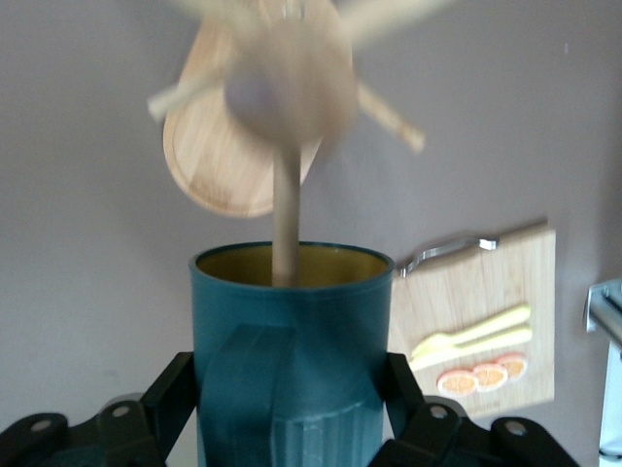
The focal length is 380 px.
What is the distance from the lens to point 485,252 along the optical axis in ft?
1.404

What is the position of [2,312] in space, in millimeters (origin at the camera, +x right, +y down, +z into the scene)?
(-378, 91, 453)

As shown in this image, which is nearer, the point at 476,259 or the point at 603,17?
the point at 603,17

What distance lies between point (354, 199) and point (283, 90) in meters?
0.268

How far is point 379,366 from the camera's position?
0.435 feet

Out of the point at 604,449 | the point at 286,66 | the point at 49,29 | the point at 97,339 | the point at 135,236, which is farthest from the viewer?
the point at 604,449

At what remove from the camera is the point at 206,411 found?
0.099 metres

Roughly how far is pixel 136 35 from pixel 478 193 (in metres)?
0.358

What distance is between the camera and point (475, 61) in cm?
33.5

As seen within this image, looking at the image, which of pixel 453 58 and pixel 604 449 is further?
pixel 604 449

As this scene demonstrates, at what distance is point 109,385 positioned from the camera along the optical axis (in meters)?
0.534

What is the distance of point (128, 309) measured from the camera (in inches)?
18.21

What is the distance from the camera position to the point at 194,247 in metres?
0.420

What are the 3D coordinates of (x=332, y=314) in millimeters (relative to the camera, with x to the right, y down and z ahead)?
(6, 23, 112)

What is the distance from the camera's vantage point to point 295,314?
4.28 inches

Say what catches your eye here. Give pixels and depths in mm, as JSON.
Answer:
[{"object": "teal cup", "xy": [293, 361], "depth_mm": 110}]

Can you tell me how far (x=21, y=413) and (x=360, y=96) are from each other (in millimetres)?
649

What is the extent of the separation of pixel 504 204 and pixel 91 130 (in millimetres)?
427
